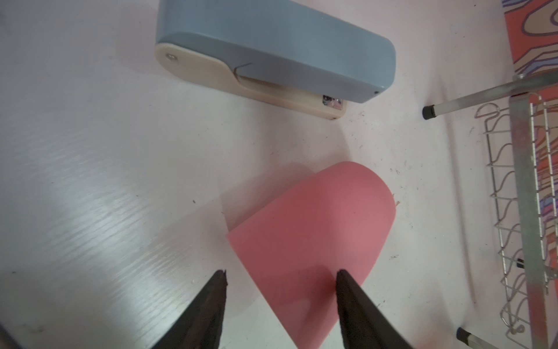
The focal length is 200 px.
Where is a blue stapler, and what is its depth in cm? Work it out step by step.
Position in the image: (270, 51)
Edge pixels: (158, 18), (392, 82)
Apparent span = √((392 − 158)² + (82 − 18)²) = 243 px
Physical span ≈ 14.2 cm
Depth = focal length × physical span / apparent span = 200 × 14.2 / 243 = 11.7 cm
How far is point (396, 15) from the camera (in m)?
0.231
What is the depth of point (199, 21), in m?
0.099
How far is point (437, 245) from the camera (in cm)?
26.7
